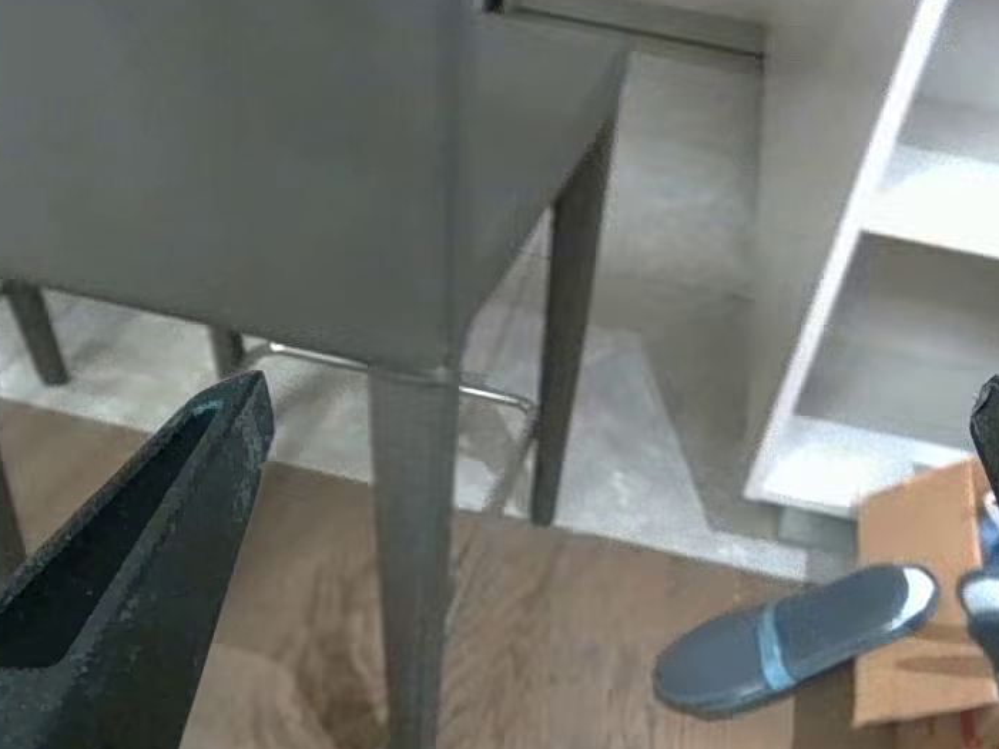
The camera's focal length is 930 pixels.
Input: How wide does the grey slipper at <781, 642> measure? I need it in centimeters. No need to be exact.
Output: 8 centimeters
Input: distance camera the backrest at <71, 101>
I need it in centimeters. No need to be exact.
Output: 40 centimeters
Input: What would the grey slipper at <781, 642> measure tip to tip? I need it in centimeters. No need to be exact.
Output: 29 centimeters
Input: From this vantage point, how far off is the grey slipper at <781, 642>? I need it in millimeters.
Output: 875 millimeters
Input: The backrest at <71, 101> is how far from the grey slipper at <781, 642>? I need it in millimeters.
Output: 723 millimeters
